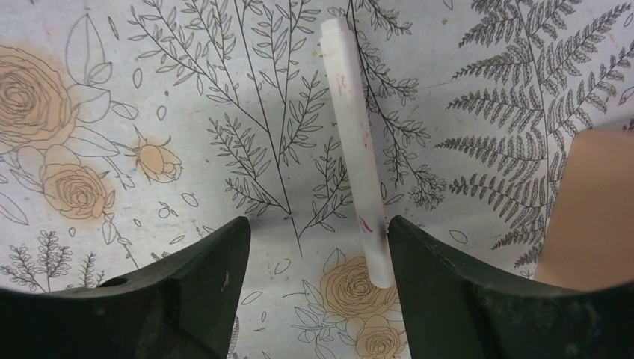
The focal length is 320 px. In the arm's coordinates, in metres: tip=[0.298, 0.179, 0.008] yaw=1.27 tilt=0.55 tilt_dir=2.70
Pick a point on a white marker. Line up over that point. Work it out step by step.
White marker: pixel (356, 143)
Spot straight below the gripper: (317, 217)
Offset right in the image ~ 0.016 m
Offset up in the image ~ 0.037 m
Image right, in the arm's axes = (cos(yaw), sin(yaw)) = (cos(1.27), sin(1.27)) = (0.296, 0.955)
Image up, in the arm's axes = (-sin(yaw), cos(yaw)) = (-0.955, 0.296)
Move = offset right * image right + offset up * image up = 0.016 * (0.296, 0.955) + 0.037 * (-0.955, 0.296) = (-0.031, 0.026) m
Goal = tip + move = (0.298, 0.179) + (-0.031, 0.026) = (0.267, 0.205) m
Length of the move = sqrt((-0.031)**2 + 0.026**2) = 0.040 m
Lined up before the move (within 0.02 m)? 0.040 >= 0.02, so no
